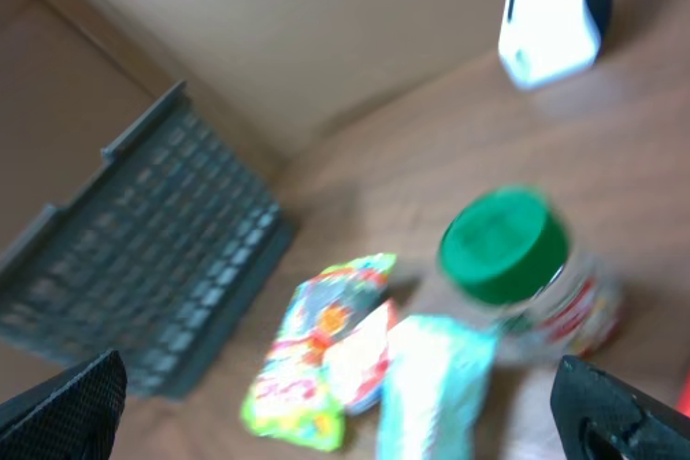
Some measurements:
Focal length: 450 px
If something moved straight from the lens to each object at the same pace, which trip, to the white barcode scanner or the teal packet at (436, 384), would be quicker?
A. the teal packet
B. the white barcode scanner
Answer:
A.
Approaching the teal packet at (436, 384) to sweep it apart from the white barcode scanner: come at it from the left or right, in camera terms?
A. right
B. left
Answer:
A.
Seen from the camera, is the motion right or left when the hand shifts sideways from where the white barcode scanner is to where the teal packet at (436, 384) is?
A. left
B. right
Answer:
A.
